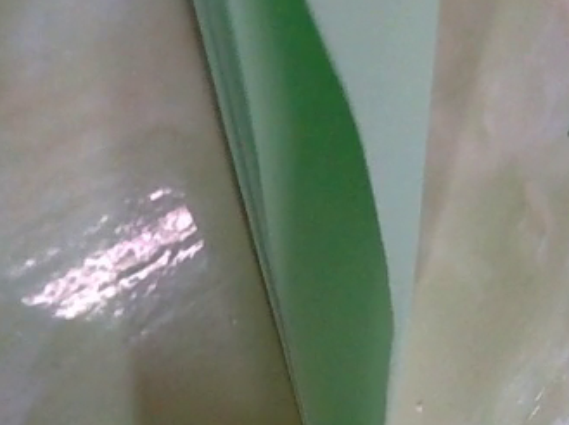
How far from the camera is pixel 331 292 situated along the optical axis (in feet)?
0.271

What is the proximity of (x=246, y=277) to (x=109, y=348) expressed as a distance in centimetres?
1.7

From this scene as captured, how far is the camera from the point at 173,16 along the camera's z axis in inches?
2.51

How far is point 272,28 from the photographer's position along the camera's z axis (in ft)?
0.224

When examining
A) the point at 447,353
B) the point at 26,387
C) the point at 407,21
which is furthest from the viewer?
the point at 447,353

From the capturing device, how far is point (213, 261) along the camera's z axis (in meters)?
0.072

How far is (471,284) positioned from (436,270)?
11 millimetres

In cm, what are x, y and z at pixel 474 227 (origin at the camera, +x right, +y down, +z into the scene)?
(3.1, 0.2, 10.7)

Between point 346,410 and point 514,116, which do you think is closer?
point 346,410

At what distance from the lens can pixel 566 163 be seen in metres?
0.126

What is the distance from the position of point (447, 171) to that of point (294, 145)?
34mm

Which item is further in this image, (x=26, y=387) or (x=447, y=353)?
(x=447, y=353)

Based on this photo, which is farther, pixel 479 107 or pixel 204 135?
pixel 479 107

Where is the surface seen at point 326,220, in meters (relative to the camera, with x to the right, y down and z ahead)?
(0.005, 0.001, 0.079)

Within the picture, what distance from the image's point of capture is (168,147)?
66 mm

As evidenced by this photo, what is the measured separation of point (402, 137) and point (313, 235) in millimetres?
19

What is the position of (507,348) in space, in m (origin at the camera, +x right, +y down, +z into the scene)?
(0.042, 0.025, 0.123)

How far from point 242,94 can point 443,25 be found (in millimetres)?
37

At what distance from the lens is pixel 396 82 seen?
3.28 inches

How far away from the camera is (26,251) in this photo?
0.058 m

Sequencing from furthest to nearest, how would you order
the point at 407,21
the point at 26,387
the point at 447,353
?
1. the point at 447,353
2. the point at 407,21
3. the point at 26,387

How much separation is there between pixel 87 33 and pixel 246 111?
0.054 ft

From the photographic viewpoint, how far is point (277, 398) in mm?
82
